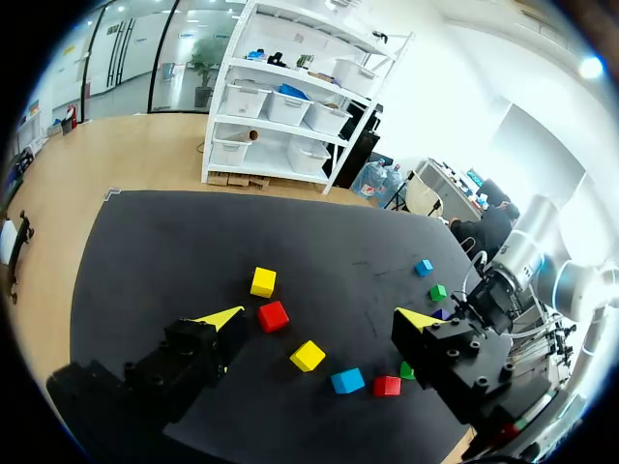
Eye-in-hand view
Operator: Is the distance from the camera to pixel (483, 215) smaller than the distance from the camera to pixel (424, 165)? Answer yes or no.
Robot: Yes.
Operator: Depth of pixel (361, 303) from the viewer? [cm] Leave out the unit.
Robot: 35
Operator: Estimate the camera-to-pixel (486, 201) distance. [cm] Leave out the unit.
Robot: 214
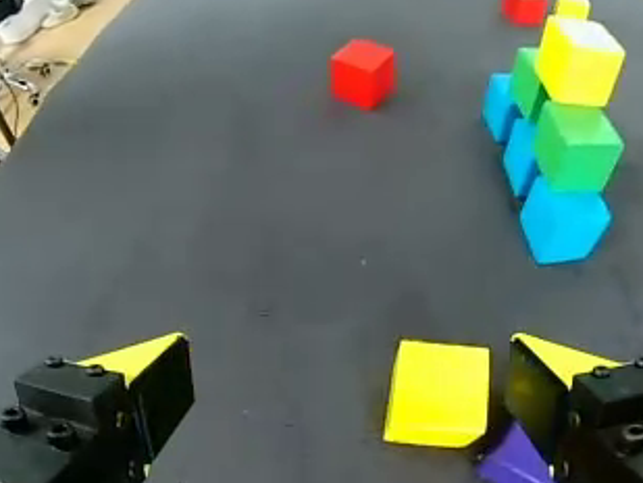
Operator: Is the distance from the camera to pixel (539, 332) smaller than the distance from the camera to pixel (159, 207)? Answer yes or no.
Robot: Yes.
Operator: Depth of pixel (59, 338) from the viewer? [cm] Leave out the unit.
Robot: 18
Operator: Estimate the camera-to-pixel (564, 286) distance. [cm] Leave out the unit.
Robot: 18
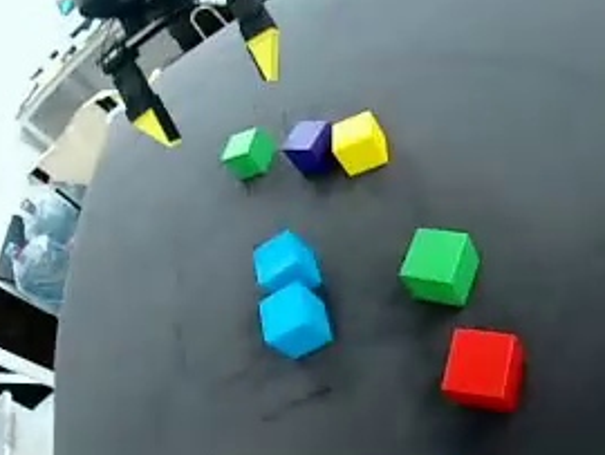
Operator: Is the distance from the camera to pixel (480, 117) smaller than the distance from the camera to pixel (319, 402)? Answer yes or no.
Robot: No.
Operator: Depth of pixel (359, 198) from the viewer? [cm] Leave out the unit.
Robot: 34
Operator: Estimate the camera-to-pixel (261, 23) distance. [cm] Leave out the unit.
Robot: 32
